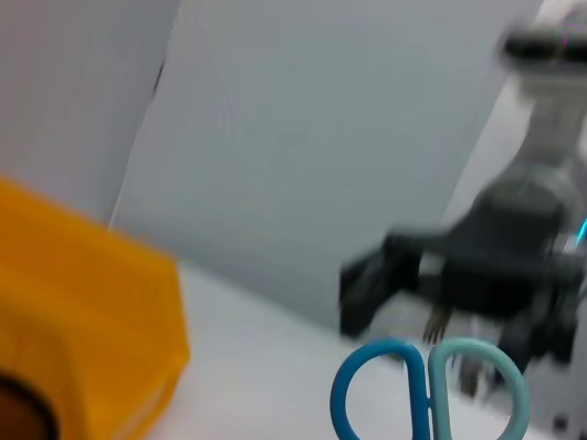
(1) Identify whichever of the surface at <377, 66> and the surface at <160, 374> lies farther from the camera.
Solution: The surface at <377, 66>
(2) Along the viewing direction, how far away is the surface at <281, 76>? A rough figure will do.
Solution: Approximately 812 mm
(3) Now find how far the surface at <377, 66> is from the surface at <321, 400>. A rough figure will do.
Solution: Approximately 398 mm
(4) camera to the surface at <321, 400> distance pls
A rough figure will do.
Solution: Approximately 630 mm
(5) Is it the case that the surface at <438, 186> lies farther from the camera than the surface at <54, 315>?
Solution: Yes
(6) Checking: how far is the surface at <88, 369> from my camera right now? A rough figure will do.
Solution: Approximately 482 mm
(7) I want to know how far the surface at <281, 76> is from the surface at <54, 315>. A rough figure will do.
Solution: Approximately 531 mm
